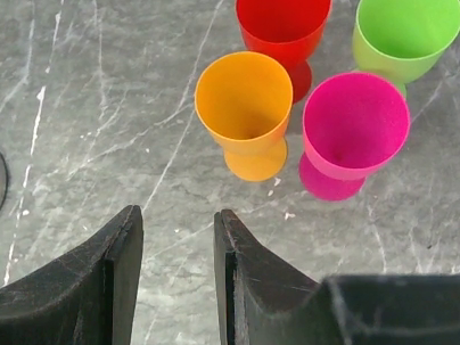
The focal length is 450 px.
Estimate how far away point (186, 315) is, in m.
0.50
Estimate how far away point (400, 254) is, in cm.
47.8
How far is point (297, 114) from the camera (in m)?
0.54
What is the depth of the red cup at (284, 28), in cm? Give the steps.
Physical span ≈ 7.8 cm
Opposite edges: (237, 17), (320, 38)
Span in pixels = √((320 - 237)² + (38 - 17)²) = 86 px
Depth = focal length × physical span / span in pixels = 450 × 7.8 / 86 = 40.8 cm
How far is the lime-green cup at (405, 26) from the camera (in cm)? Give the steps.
Physical span ≈ 8.9 cm
Opposite edges: (358, 3), (447, 48)
Span in pixels = √((447 - 358)² + (48 - 3)²) = 100 px
Depth = focal length × physical span / span in pixels = 450 × 8.9 / 100 = 40.0 cm
